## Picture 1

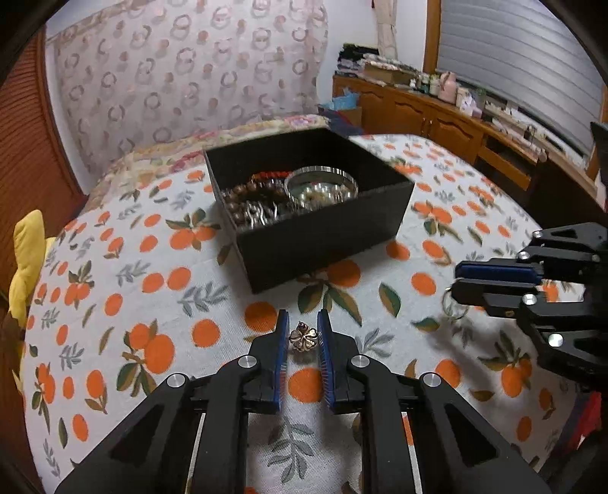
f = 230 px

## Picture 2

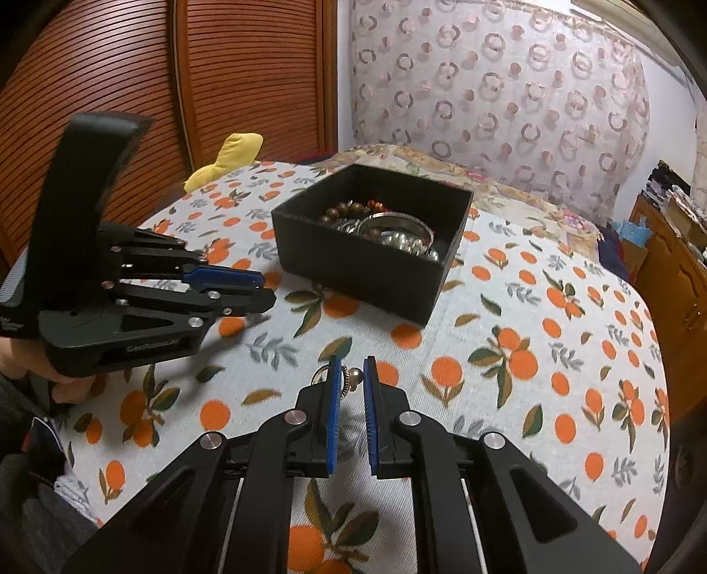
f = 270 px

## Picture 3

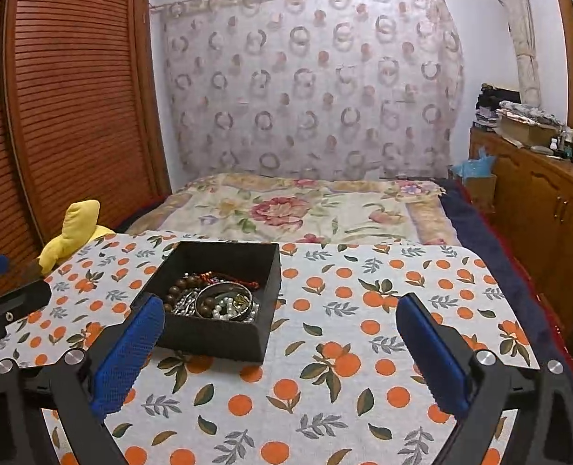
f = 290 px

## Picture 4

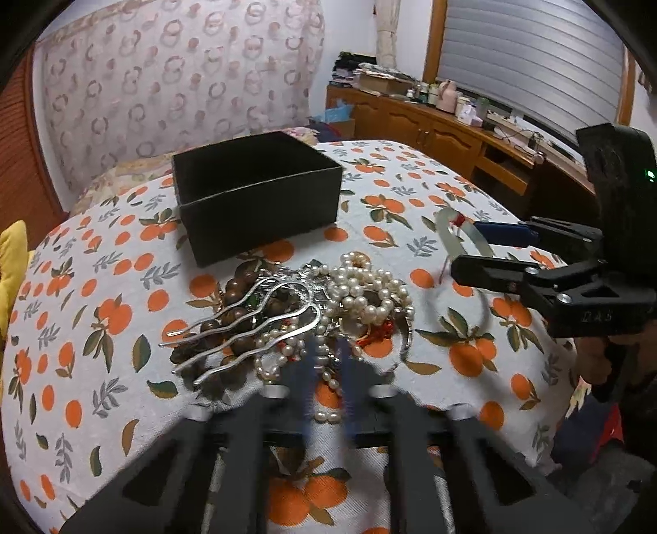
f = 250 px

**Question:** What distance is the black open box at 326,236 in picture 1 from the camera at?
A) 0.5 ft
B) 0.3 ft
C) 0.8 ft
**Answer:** A)

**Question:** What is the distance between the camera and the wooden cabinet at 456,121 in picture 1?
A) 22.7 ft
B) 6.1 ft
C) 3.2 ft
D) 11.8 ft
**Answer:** C)

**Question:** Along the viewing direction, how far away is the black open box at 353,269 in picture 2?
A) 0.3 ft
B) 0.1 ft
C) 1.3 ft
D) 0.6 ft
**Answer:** D)

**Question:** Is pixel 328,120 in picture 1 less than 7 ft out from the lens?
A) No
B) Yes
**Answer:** B)

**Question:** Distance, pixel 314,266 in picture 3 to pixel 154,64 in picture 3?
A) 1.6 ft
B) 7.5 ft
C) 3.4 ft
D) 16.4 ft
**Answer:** B)

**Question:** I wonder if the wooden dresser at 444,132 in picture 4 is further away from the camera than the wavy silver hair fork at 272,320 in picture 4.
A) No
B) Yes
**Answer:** B)

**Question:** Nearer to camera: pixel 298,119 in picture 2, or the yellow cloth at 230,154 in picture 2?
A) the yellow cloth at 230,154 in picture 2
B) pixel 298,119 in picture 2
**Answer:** A)

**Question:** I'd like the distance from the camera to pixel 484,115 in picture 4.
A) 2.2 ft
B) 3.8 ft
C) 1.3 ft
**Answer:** B)

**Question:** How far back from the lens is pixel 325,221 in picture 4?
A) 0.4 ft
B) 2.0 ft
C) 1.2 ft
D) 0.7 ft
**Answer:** D)

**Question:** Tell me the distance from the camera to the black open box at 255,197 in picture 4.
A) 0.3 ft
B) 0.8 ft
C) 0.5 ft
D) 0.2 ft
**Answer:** C)

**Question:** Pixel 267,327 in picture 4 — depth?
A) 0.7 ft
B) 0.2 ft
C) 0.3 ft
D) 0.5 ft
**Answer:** D)

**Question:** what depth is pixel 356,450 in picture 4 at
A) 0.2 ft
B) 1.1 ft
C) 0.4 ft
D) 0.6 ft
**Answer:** C)

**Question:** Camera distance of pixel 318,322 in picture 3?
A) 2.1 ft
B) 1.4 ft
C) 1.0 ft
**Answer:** C)

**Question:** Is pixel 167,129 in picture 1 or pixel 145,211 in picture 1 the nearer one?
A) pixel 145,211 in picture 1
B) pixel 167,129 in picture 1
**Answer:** A)

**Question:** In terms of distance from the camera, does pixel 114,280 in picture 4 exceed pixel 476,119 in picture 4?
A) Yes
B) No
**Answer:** B)

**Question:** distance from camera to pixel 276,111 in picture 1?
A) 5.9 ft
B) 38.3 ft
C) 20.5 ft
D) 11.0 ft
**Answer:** A)

